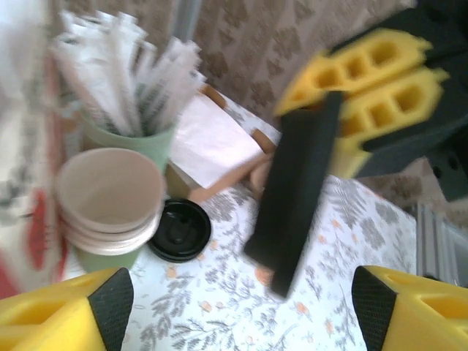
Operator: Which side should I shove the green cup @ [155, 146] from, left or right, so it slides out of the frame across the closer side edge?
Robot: Right.
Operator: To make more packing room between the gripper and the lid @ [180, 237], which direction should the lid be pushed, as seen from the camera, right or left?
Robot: Left.
